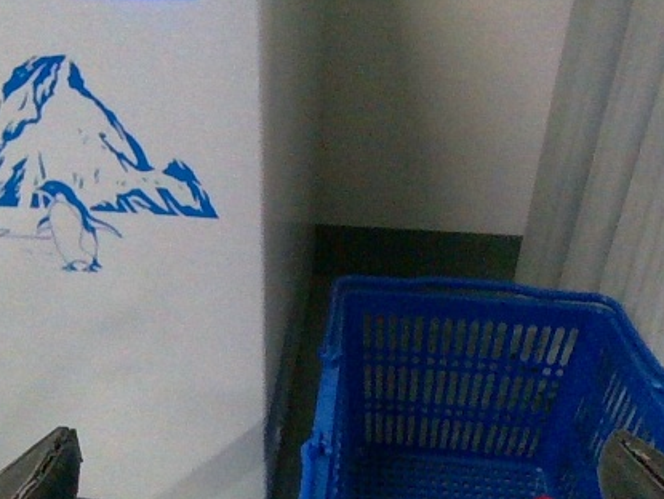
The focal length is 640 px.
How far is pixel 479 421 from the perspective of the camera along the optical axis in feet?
2.596

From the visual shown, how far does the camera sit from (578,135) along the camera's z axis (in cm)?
88.1

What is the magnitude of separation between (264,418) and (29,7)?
0.417 meters

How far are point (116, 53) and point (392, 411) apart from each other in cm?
52.9

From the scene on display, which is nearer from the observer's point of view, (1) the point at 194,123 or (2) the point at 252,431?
(1) the point at 194,123

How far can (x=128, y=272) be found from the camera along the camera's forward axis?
1.784 ft

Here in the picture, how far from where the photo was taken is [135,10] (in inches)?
17.87

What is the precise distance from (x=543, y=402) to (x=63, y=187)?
58.8 centimetres

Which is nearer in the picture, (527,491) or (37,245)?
(37,245)

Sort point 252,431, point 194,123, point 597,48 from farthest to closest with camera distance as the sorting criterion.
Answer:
point 597,48 > point 252,431 > point 194,123

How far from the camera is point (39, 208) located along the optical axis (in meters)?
0.520

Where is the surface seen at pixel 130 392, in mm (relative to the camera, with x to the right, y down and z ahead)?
(-198, 140, 602)

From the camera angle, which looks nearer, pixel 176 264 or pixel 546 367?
pixel 176 264

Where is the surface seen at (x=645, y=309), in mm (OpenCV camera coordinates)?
(313, 61, 658)

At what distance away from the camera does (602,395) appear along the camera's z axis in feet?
2.237

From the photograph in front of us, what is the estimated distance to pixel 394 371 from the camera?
767mm

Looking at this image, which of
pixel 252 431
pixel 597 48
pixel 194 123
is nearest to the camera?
pixel 194 123

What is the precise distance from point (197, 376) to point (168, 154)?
21.9 cm

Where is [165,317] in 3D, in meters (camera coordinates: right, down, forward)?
(-0.151, 0.062, 0.564)

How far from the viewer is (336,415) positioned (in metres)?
0.591

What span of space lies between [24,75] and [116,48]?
7.6cm

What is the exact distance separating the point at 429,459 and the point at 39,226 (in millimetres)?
542

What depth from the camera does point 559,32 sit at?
98.9 cm
